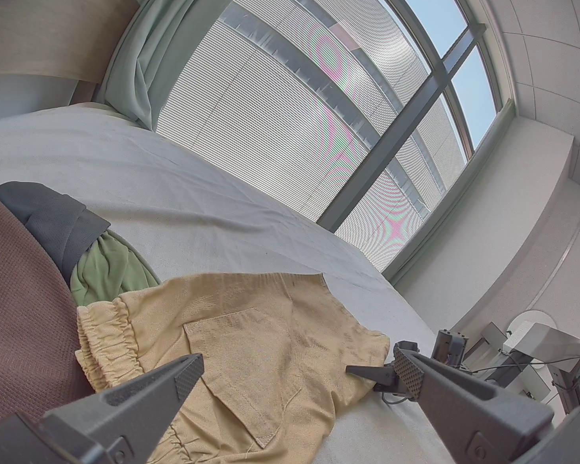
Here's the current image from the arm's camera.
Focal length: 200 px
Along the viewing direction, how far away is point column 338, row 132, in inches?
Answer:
That's 49.9in.
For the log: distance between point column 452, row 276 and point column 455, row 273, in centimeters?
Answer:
The distance is about 4.2cm.
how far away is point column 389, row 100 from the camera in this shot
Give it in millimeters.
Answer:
1274mm, roughly.
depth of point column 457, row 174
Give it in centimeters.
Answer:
Depth: 184.6cm.
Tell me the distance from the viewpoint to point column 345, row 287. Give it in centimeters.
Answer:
63.2cm or so.
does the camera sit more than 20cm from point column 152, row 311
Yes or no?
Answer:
no
